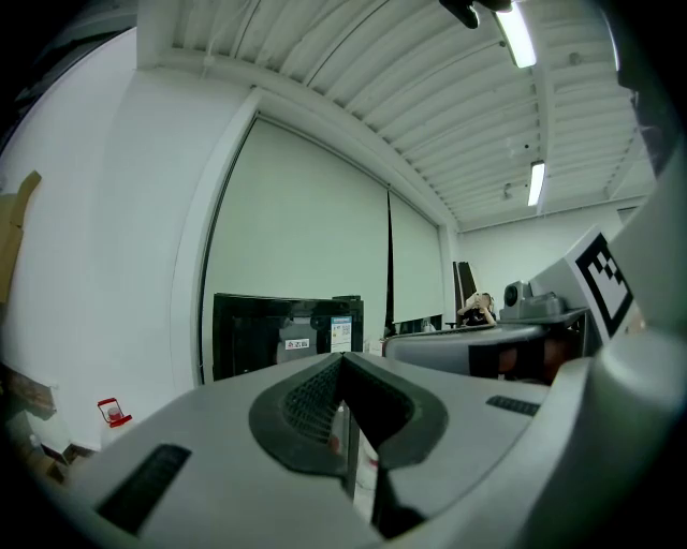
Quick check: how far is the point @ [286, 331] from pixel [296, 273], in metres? Approx. 0.86 metres.
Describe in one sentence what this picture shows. A fisheye view past a grey gripper with dark pads shows a white-walled room with large pale blinds, a ribbed ceiling, a black screen-like object and a person in the background.
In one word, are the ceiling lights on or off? On
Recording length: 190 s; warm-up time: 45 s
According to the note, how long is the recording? The recording is 190 s long.
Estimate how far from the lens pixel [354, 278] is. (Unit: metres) Approx. 1.55 metres.
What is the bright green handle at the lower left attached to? The handle is red, not green.
